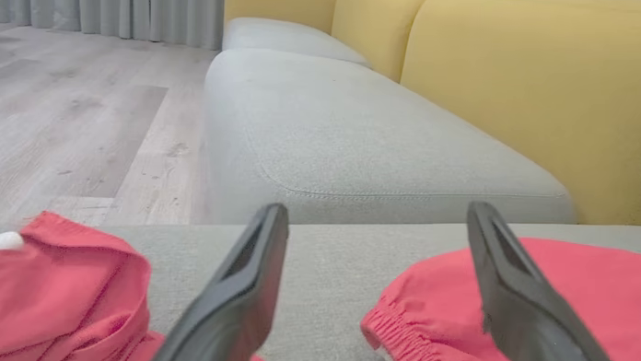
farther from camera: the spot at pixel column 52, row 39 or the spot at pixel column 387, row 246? spot at pixel column 52, row 39
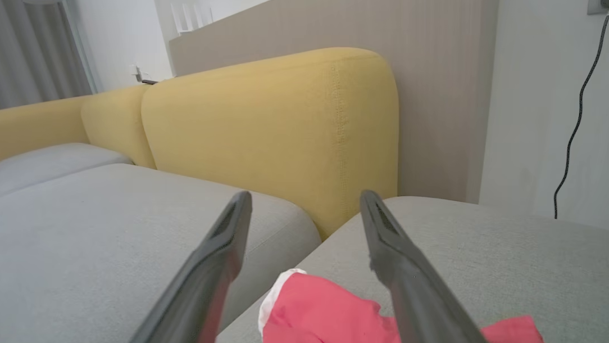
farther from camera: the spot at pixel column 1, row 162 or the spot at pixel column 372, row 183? spot at pixel column 1, row 162
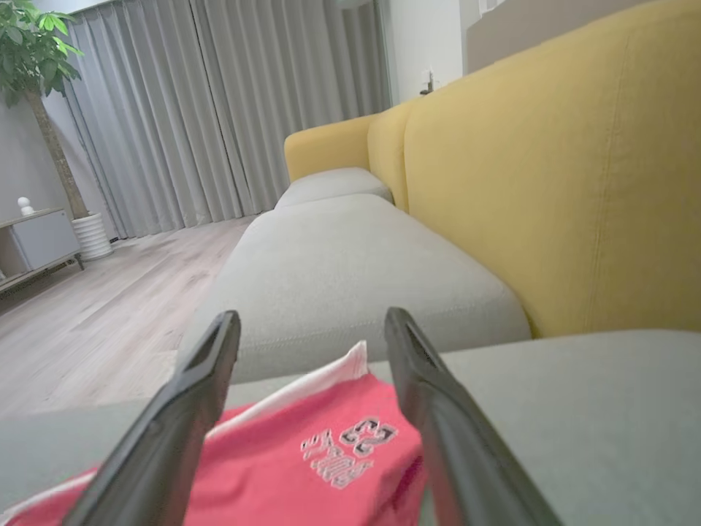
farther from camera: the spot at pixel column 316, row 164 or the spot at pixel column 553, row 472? spot at pixel column 316, row 164
